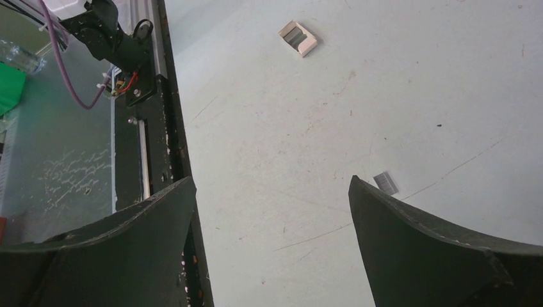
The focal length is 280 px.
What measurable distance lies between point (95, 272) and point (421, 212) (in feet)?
0.329

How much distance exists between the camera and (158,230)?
0.102 m

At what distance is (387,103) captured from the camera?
0.328m

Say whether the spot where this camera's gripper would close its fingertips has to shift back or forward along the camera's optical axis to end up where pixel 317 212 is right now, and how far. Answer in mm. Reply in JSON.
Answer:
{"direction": "forward", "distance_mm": 170}

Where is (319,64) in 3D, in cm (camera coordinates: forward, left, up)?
(38.7, -6.4, 12.5)

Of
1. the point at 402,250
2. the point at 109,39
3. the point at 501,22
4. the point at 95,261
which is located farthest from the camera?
the point at 109,39

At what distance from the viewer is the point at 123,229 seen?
3.16 inches

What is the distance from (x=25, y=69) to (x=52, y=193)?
18.27 inches

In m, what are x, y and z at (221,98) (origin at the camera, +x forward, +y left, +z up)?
(0.442, 0.083, 0.088)

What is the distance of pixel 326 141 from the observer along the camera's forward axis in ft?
1.127

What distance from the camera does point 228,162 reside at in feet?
1.295

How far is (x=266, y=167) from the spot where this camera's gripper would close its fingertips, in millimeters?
217

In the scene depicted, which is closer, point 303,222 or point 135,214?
point 135,214

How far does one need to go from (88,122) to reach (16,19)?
40.8cm

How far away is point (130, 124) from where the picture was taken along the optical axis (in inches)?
20.06

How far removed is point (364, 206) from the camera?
0.123 m

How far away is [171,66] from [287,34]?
0.250 meters

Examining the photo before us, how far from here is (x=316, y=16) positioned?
0.419 metres

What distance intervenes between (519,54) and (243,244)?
373 millimetres

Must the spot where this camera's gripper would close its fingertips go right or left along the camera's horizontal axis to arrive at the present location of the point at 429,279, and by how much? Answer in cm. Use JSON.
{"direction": "right", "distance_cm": 4.3}

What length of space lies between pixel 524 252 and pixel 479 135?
28.0cm

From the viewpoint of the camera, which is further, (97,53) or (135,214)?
(97,53)

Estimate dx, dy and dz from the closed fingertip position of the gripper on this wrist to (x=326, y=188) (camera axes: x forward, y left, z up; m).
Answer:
(0.174, -0.064, -0.024)

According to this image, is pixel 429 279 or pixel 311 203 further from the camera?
pixel 311 203

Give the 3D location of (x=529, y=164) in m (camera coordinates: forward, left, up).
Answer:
(0.253, -0.237, -0.010)

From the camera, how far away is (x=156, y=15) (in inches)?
23.95

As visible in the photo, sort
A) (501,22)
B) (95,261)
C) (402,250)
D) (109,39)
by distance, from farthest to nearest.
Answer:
(109,39)
(501,22)
(402,250)
(95,261)
